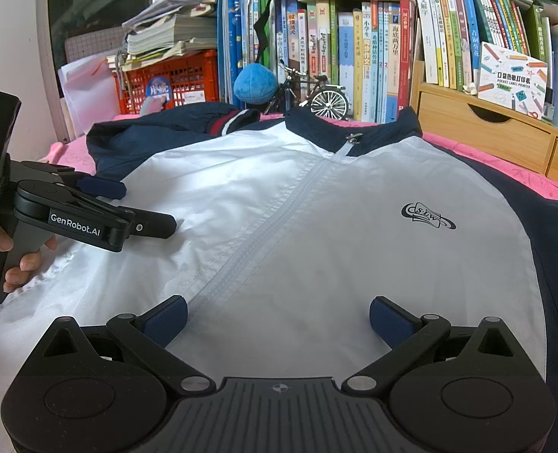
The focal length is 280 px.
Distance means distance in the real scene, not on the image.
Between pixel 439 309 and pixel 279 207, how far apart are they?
0.447 ft

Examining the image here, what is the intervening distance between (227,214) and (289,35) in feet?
1.30

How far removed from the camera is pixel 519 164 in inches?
12.25

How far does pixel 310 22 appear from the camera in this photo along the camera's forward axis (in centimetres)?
40.3

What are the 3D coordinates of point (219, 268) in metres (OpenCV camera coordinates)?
(-0.037, 0.025, 0.172)

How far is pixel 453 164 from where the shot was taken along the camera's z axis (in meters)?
0.23

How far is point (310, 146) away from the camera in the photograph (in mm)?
317

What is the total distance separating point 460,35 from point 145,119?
532 mm

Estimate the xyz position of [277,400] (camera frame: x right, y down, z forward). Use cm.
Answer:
(0.0, 3.5, 5.0)

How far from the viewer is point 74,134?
0.57 metres

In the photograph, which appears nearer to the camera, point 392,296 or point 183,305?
point 183,305

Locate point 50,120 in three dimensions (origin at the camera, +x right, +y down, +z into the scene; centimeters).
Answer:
(-55.8, -26.2, 49.4)

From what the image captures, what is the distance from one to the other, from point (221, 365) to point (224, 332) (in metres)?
0.02

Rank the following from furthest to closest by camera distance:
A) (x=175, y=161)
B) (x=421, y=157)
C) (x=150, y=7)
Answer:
(x=150, y=7) → (x=175, y=161) → (x=421, y=157)

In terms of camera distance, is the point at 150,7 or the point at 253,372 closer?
the point at 253,372

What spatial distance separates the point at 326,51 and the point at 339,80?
0.06 m

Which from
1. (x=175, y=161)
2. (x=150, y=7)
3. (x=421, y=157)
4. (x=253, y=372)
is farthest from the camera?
(x=150, y=7)

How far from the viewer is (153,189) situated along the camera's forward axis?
26.0 centimetres

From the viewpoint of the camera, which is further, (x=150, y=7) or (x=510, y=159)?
(x=150, y=7)

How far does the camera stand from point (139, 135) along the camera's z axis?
0.35 m

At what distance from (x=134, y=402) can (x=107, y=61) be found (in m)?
0.83

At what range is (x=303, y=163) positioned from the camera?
0.28 m

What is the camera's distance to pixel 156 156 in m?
0.31
